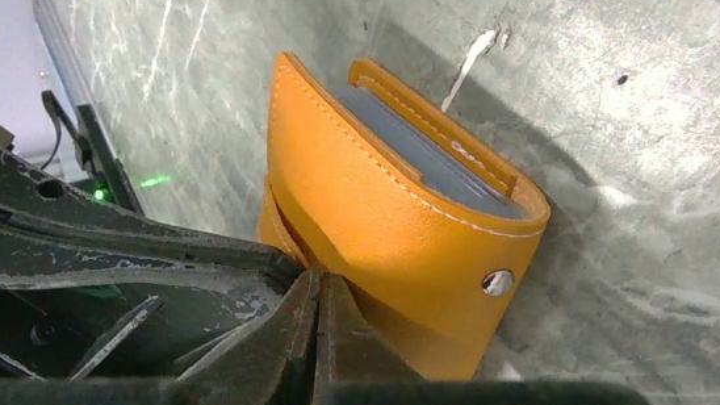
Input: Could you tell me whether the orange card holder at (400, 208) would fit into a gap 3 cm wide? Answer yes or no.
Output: no
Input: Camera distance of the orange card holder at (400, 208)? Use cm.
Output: 11.7
